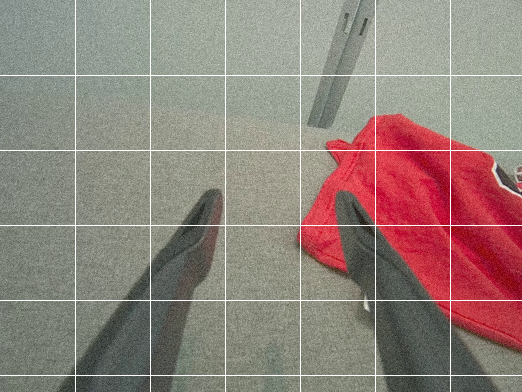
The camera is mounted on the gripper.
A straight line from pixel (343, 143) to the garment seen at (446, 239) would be 179 mm long.
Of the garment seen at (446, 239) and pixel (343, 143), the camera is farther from pixel (343, 143).
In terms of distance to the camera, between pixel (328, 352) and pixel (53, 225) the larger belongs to pixel (53, 225).
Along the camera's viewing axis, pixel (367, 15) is 578 mm out.
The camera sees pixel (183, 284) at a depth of 73 mm.
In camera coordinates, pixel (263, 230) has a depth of 221 mm.
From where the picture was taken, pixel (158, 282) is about 70 mm away.
